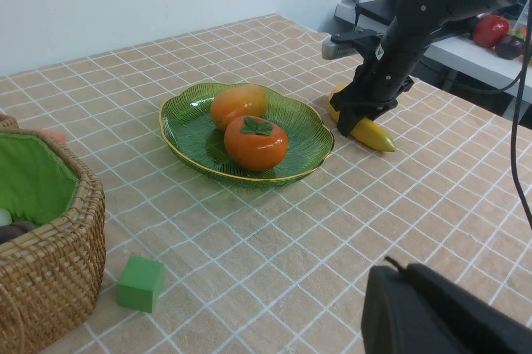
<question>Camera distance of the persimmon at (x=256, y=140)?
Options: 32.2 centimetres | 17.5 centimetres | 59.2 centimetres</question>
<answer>59.2 centimetres</answer>
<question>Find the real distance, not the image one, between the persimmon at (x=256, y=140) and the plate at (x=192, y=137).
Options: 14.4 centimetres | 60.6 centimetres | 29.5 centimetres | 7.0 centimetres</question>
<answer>14.4 centimetres</answer>
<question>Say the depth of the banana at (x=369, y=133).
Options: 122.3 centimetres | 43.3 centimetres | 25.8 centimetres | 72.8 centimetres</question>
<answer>72.8 centimetres</answer>
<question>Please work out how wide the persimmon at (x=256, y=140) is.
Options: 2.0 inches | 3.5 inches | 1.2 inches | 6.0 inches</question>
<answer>3.5 inches</answer>
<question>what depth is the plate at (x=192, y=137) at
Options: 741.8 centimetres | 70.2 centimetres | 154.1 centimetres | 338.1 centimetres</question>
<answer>70.2 centimetres</answer>
